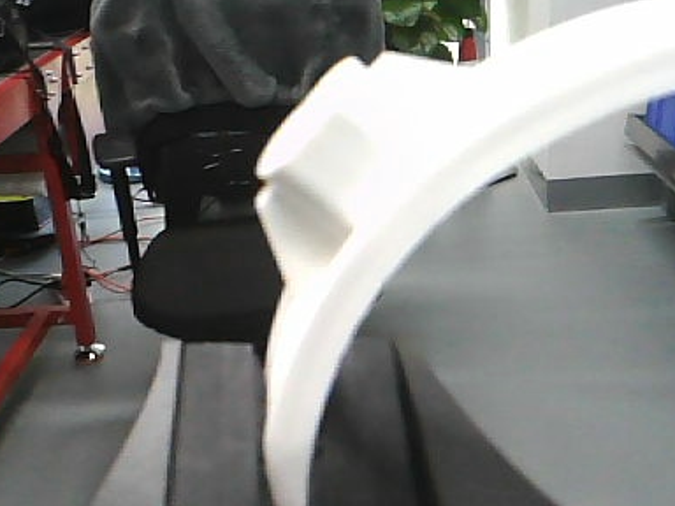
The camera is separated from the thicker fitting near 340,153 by nine centimetres.
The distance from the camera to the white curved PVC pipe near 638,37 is eight centimetres.
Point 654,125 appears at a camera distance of two hundred thirty-five centimetres.
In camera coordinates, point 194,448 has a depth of nine centimetres.
